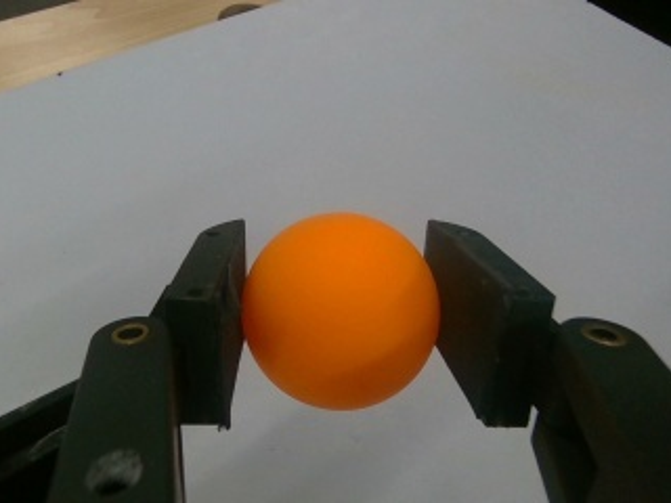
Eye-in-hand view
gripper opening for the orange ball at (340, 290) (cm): 4.0
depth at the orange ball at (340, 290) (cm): 8.7
